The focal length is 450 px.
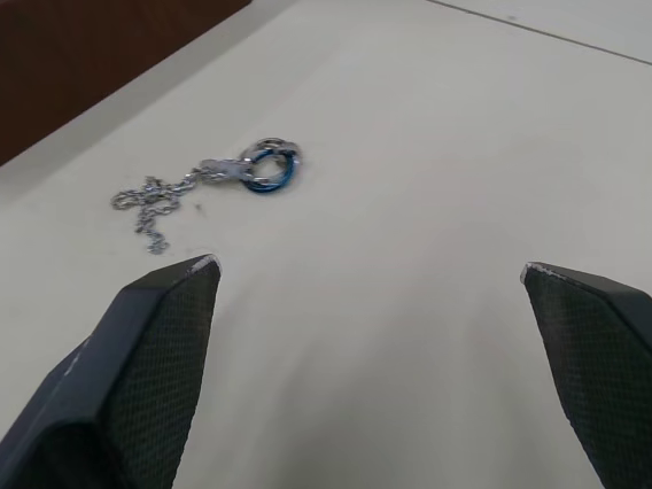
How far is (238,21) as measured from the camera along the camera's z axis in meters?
0.237

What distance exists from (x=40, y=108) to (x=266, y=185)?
0.332ft

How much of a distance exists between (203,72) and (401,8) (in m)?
0.111

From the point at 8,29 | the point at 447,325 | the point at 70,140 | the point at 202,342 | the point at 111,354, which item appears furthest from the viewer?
the point at 70,140

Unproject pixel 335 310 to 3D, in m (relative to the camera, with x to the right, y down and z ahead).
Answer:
(0.003, 0.020, 0.133)

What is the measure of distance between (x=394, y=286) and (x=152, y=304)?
8.2 centimetres

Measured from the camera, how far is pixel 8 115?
17.3 centimetres

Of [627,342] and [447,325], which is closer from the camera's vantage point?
[627,342]

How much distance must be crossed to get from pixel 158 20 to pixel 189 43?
0.021 meters

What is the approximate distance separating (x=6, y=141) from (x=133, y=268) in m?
0.085

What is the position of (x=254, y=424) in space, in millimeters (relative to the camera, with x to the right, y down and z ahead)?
(-19, 46, 115)

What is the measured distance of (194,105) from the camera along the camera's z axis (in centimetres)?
19.5

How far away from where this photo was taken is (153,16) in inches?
8.00

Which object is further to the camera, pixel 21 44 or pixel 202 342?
pixel 21 44

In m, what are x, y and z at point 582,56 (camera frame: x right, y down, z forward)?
(0.117, -0.086, 0.198)

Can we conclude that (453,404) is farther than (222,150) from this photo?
No

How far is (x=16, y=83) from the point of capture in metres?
0.169

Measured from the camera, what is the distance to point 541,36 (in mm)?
211

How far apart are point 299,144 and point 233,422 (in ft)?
0.350

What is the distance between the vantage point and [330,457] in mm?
110

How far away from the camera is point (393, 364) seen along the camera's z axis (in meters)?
0.122

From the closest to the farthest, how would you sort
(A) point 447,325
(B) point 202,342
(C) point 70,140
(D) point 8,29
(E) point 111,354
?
(E) point 111,354 < (B) point 202,342 < (A) point 447,325 < (D) point 8,29 < (C) point 70,140

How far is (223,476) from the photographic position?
0.353ft
